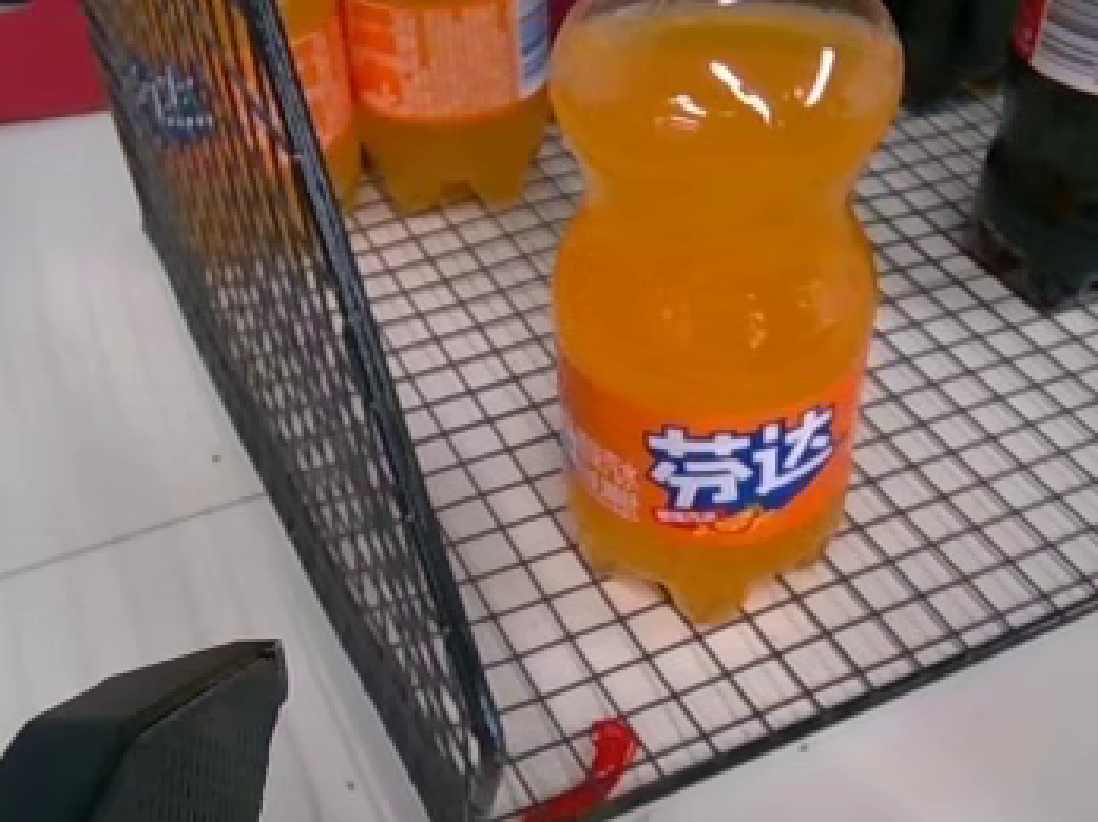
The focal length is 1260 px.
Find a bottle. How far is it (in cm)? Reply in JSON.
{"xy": [729, 64], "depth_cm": 19.9}
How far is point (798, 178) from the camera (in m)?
0.21
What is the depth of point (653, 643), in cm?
28.1
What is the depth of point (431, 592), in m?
0.17
